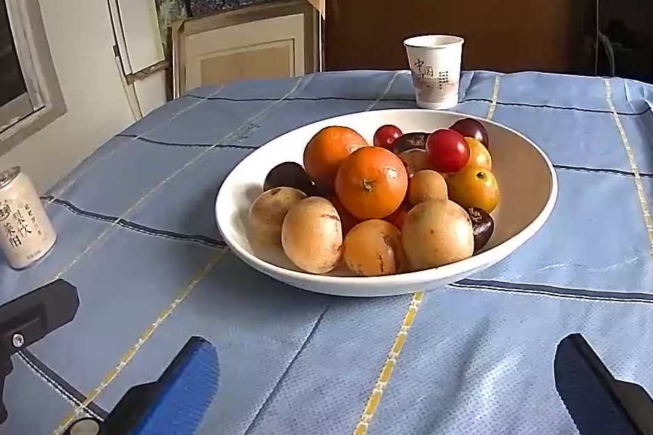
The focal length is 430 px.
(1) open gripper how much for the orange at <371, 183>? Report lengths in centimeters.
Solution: About 4.5cm.
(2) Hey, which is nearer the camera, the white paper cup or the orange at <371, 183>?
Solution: The orange.
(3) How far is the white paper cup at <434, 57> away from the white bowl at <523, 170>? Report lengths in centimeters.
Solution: About 22.0cm.
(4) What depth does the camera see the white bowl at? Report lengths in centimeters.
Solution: About 33.8cm.
